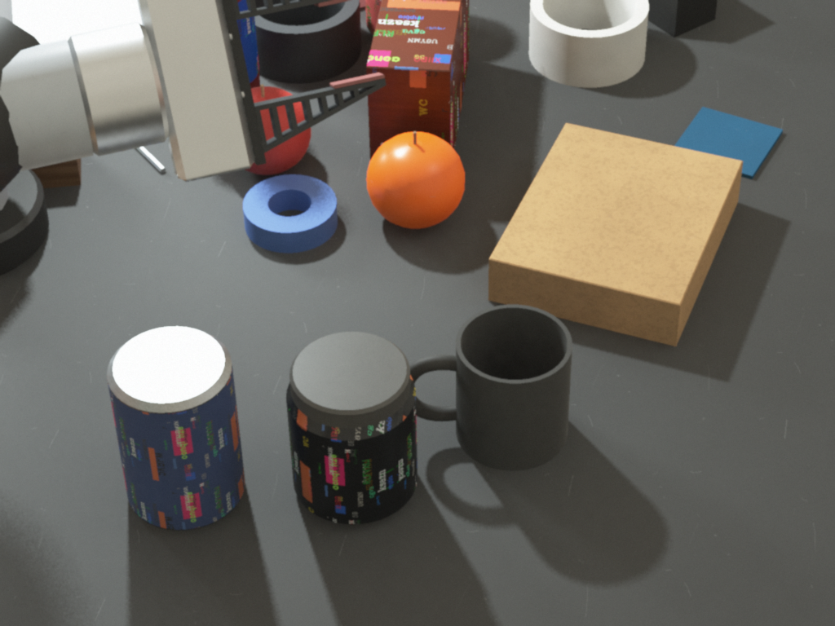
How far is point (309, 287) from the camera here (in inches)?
52.11

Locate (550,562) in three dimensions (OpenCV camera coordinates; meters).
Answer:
(0.080, 0.151, 1.130)

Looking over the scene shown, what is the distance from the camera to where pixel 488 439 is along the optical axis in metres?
1.174

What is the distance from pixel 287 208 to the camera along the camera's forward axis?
138.8 centimetres

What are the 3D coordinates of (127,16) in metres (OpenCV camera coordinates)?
(-0.246, -0.251, 1.582)

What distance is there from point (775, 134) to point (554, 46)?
0.189m

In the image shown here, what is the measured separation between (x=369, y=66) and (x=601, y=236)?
0.702 feet

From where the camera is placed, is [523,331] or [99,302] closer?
[523,331]

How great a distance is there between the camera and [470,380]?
45.33 inches

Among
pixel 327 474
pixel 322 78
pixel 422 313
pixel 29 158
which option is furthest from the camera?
pixel 322 78

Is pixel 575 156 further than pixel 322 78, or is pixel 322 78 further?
pixel 322 78

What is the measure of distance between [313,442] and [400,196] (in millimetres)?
277

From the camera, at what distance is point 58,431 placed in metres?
1.220

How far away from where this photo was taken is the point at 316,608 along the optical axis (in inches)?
43.56

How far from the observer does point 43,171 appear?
1.403 m

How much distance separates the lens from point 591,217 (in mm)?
1316

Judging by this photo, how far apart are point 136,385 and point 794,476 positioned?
41.7 centimetres

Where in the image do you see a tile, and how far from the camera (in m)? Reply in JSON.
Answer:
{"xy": [731, 138], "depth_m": 1.441}
